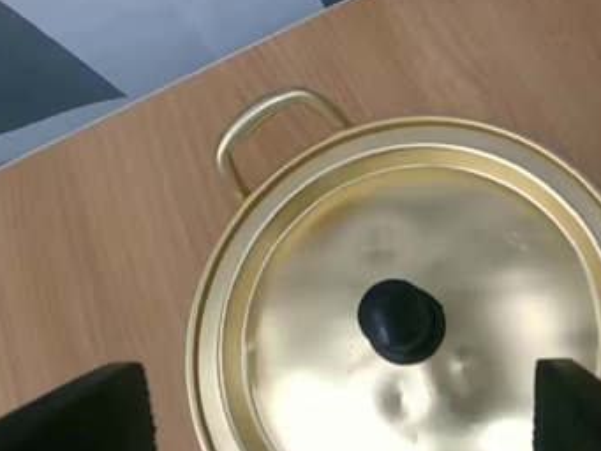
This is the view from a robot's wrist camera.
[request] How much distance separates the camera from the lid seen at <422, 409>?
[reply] 0.230 meters
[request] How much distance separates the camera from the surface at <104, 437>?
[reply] 0.106 meters
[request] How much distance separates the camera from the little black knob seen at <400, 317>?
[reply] 0.221 meters
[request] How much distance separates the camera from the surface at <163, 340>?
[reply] 0.356 meters
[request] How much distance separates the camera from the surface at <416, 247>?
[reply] 0.255 meters
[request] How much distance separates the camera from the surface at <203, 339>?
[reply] 0.273 meters
